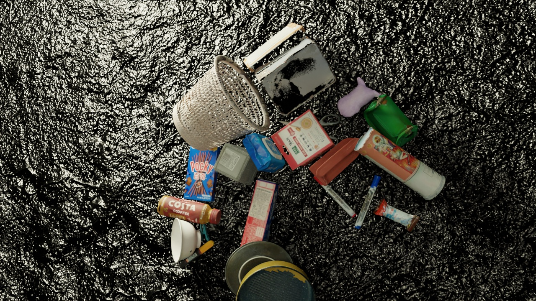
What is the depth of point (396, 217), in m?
0.951
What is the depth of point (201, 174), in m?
1.079
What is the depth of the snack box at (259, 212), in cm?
102.4
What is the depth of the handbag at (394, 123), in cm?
94.9
